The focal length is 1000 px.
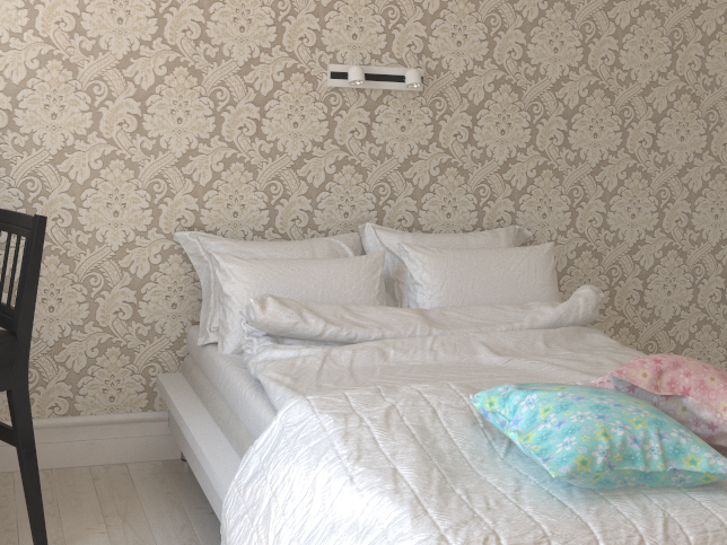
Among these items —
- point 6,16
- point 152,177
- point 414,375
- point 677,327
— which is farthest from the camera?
point 677,327

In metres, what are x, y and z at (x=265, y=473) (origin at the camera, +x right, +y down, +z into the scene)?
(-0.19, 0.39, 1.99)

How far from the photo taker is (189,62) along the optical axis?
2.98m

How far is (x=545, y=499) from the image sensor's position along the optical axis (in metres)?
1.72

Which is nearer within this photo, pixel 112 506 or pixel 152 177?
pixel 112 506

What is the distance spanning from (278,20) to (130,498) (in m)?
1.50

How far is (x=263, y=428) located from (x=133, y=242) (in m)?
0.97

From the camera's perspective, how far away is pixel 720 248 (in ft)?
12.6

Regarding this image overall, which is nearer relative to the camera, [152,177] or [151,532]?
[151,532]

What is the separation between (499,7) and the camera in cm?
332

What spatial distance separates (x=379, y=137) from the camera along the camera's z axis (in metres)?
3.25

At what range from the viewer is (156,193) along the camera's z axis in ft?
9.90

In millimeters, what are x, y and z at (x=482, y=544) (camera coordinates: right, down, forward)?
(180, 412, 1554)

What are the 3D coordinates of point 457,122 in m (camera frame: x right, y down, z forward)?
(0.32, -0.51, 3.34)

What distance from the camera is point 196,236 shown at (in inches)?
120

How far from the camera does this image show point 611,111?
140 inches

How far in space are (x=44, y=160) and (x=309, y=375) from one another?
3.53 ft

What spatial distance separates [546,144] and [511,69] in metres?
0.30

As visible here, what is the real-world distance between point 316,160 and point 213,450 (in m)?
1.08

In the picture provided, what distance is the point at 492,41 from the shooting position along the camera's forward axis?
10.9 feet

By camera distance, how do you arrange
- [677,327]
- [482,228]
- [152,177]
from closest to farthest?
[152,177] → [482,228] → [677,327]

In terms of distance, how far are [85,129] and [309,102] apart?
706 millimetres

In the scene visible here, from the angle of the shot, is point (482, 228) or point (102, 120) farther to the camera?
point (482, 228)
